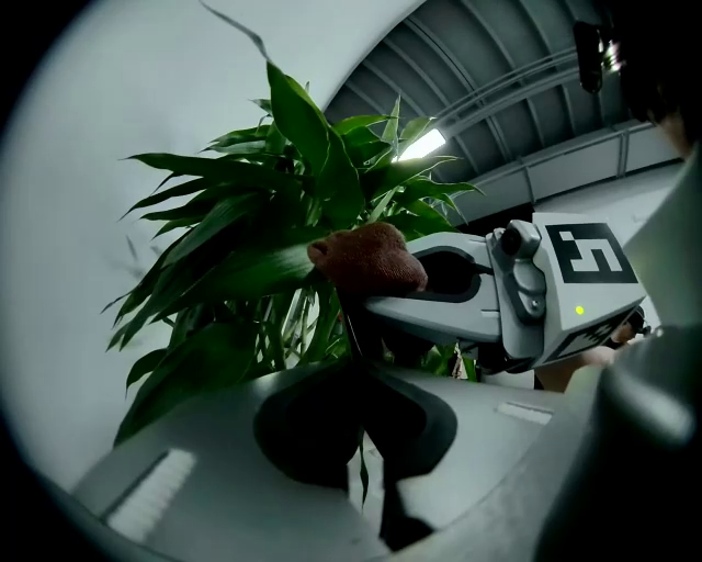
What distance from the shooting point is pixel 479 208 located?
1723 millimetres

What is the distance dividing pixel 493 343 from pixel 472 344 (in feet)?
0.043

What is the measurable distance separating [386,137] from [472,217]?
7.789 ft

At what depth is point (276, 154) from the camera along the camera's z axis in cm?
22.2

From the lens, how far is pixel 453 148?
146.7 cm

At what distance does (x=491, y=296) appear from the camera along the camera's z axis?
0.297 feet

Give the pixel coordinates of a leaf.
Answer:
(364,476)

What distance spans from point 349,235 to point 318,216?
0.468 ft

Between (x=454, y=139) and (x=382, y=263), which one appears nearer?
(x=382, y=263)

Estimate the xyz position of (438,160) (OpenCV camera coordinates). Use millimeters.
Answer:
(121, -163, 183)

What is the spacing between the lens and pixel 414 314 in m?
0.101

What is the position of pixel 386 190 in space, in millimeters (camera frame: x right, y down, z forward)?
(58, -142, 243)

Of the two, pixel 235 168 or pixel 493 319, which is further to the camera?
pixel 235 168

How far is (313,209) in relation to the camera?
0.210m

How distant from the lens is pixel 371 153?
0.282 m

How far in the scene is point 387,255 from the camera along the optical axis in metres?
0.098

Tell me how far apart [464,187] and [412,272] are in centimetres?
19.0

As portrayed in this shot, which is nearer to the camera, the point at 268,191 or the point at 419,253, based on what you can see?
the point at 419,253
